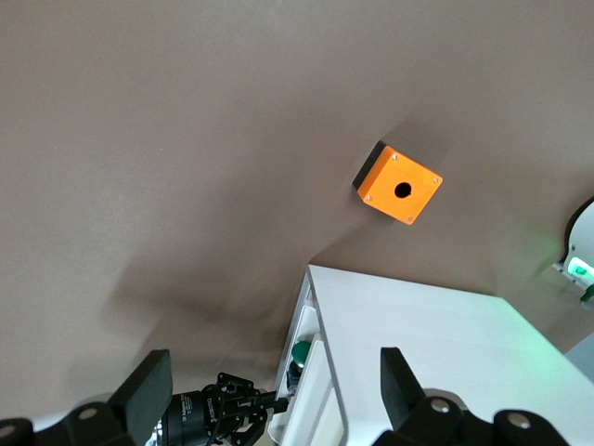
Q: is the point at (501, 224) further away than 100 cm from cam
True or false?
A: False.
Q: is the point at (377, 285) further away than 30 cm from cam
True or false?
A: True.
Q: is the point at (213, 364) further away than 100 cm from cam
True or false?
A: False.
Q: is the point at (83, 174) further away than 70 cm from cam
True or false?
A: False.
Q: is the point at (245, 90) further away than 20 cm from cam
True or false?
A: True.
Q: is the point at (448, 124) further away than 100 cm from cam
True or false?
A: False.
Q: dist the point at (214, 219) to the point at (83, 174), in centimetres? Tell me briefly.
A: Roughly 17.7 cm.
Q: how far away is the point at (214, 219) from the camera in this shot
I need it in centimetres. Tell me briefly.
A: Somewhere near 50.7 cm.
